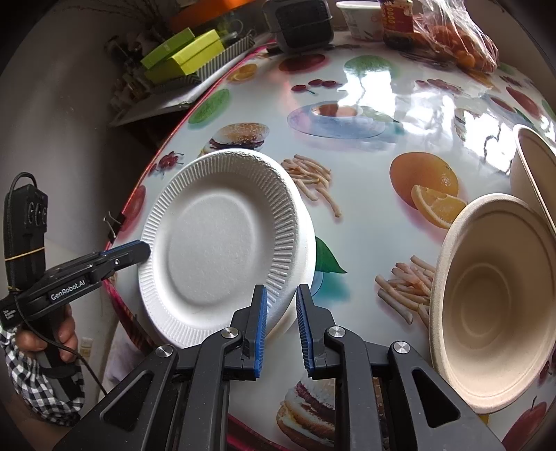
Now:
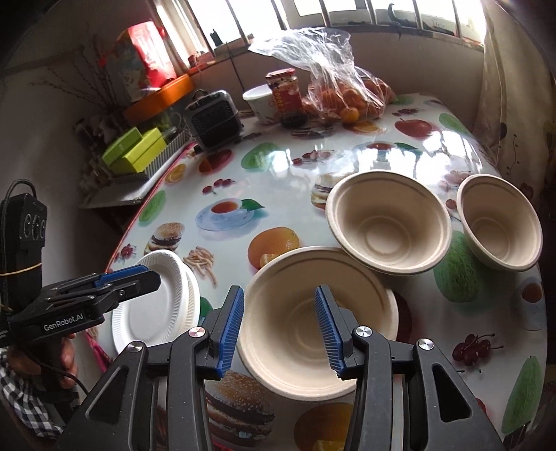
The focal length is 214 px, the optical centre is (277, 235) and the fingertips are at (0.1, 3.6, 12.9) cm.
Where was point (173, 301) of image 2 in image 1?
[269, 235]
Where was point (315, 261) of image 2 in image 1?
[509, 215]
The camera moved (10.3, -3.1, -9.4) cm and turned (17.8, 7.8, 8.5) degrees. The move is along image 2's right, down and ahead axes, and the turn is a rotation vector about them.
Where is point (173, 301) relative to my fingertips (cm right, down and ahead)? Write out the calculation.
In image 1: (269, 235)
Lens distortion: too large to triangulate
Depth: about 23.0 cm
Right of the camera: about -12.7 cm
Down from the camera: about 8.1 cm
Offset = (right, down, depth) - fingertips = (-12.7, 8.1, 23.0) - (0.1, 3.6, 12.9) = (-12.8, 4.5, 10.1) cm
Is that point where the fingertips would close? no
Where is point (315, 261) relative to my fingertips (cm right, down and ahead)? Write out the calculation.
In image 1: (509, 215)
Lens distortion: too large to triangulate
Depth: about 18.9 cm
Right of the camera = (x - centre x) * depth / focal length = (315 - 277) * 18.9 / 214 = 3.4 cm
Down from the camera = (y - centre y) * depth / focal length = (261 - 235) * 18.9 / 214 = 2.3 cm
Offset = (right, down, depth) - fingertips = (3.4, 2.3, 18.9) - (0.1, 3.6, 12.9) = (3.3, -1.3, 6.0) cm
Is that point where the fingertips would close? no
